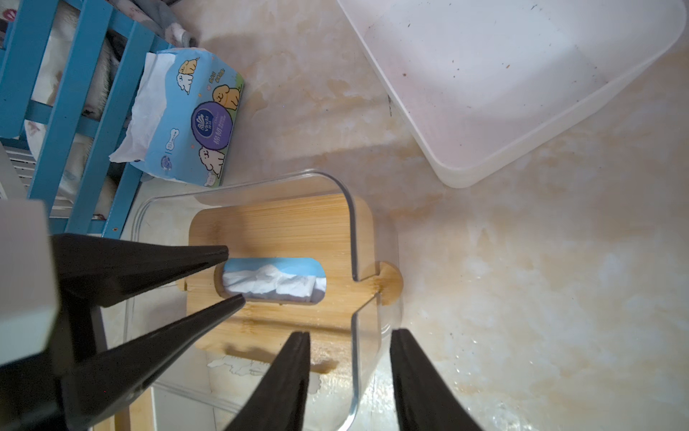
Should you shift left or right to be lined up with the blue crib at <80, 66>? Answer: Left
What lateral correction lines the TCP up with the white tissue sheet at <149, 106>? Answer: 23 cm to the left
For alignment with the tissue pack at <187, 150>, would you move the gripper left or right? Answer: Left
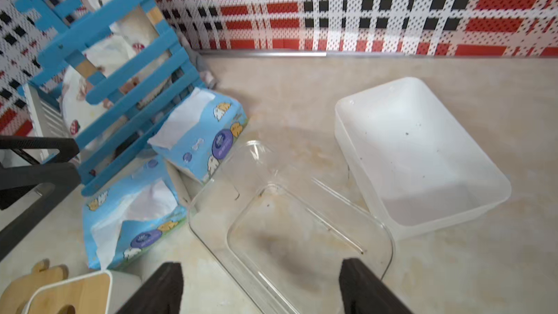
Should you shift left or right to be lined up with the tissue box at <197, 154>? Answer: Left
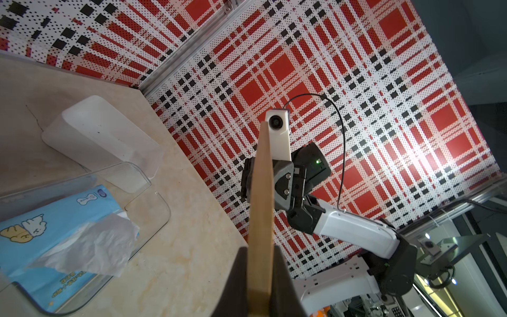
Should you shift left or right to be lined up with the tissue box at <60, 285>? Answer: Left
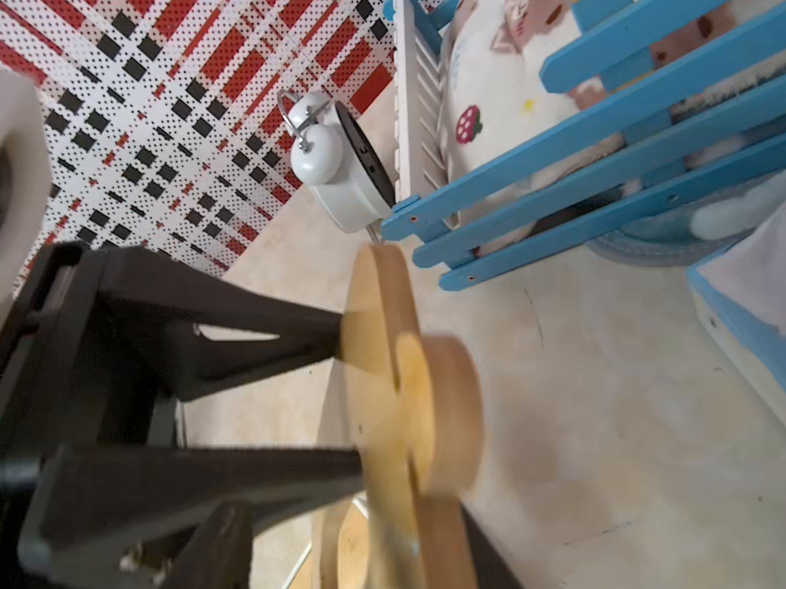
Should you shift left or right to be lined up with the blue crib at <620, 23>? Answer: Right
